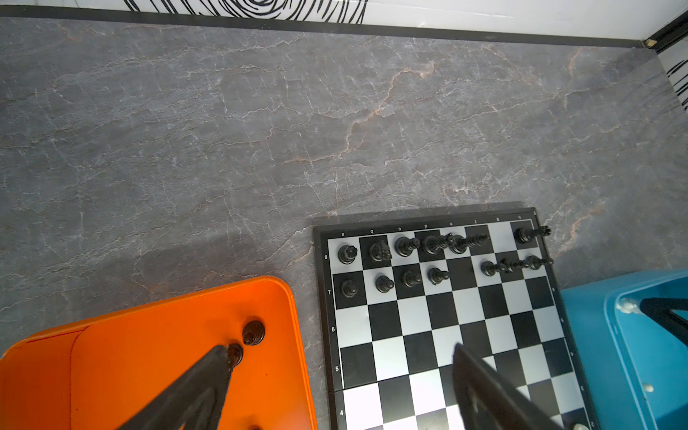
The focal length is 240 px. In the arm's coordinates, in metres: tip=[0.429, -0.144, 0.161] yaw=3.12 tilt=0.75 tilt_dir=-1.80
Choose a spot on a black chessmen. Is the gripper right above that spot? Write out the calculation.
Black chessmen: pixel (524, 235)
Where the gripper would land: (311, 317)
Offset right in the picture ≈ 0.245 m
Offset up in the picture ≈ 0.079 m
Picture right, in the arm's axes = (cos(yaw), sin(yaw)) = (cos(3.12), sin(3.12)) = (-1.000, 0.022)
Picture up, in the arm's axes = (-sin(yaw), cos(yaw)) = (-0.022, -1.000)
Move = offset right × picture right + offset up × picture up = 0.245 × (-1.000, 0.022) + 0.079 × (-0.022, -1.000) = (-0.247, -0.074) m
Target = tip + move = (0.429, -0.144) + (-0.247, -0.074) = (0.182, -0.218) m
Distance to move = √((-0.247)² + (-0.074)²) = 0.258 m
Lined up (within 0.02 m)? 0.258 ≥ 0.02, so no
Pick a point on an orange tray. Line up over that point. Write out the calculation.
Orange tray: pixel (82, 373)
Where the gripper would land: (311, 317)
Offset right in the picture ≈ -0.185 m
Offset up in the picture ≈ -0.035 m
Picture right, in the arm's axes = (cos(yaw), sin(yaw)) = (cos(3.12), sin(3.12)) = (-1.000, 0.022)
Picture up, in the arm's axes = (-sin(yaw), cos(yaw)) = (-0.022, -1.000)
Move = offset right × picture right + offset up × picture up = -0.185 × (-1.000, 0.022) + (-0.035) × (-0.022, -1.000) = (0.186, 0.031) m
Target = tip + move = (0.429, -0.144) + (0.186, 0.031) = (0.615, -0.113) m
Distance to move = √(0.186² + 0.031²) = 0.189 m
Lined up already (within 0.02 m)? 0.189 ≥ 0.02, so no
